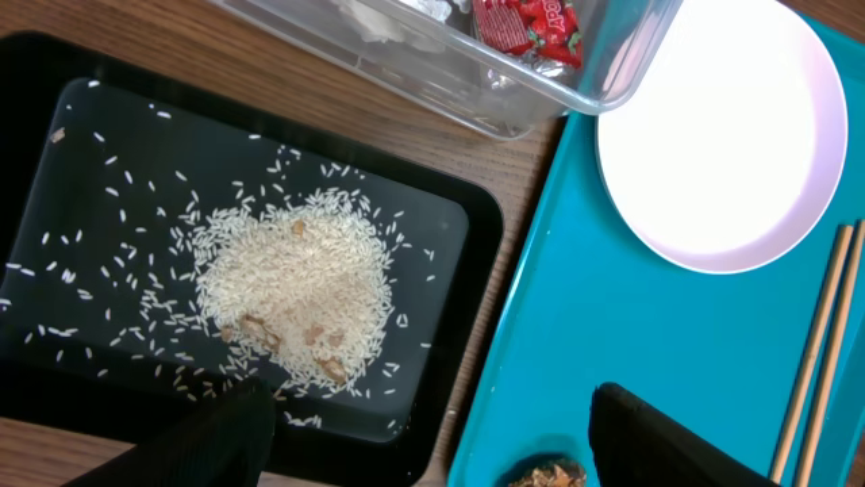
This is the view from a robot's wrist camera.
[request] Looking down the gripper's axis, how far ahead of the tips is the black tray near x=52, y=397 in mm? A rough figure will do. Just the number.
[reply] 106
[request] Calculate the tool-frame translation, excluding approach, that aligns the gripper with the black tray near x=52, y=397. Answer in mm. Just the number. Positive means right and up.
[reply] (-209, -108)
